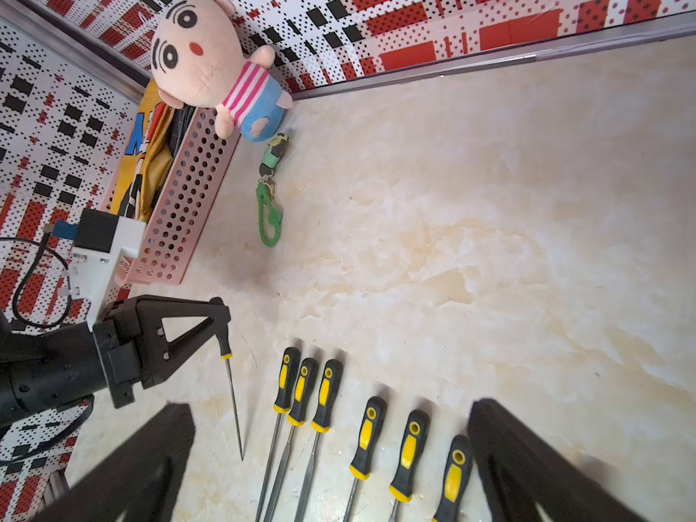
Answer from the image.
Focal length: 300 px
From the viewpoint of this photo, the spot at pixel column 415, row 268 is 28.4cm away.
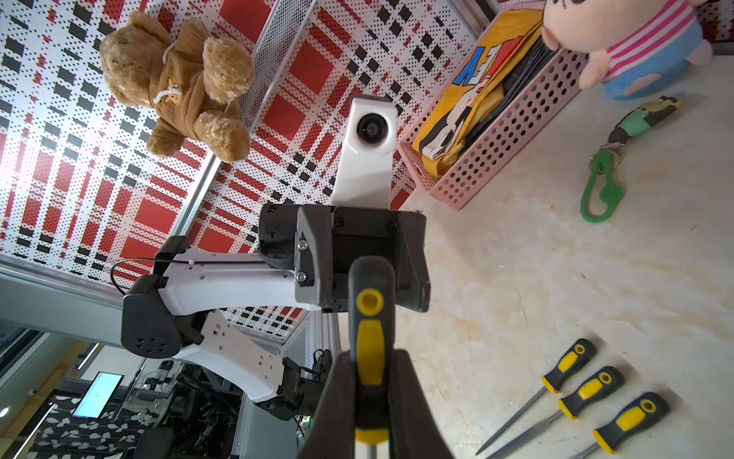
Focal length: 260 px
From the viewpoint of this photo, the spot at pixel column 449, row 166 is 46.4cm away.
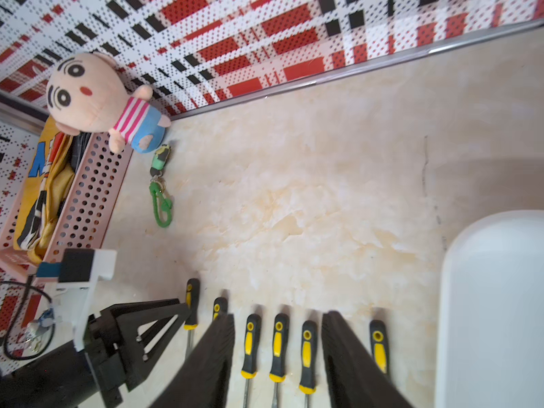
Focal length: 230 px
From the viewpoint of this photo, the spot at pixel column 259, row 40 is 34.1cm away.
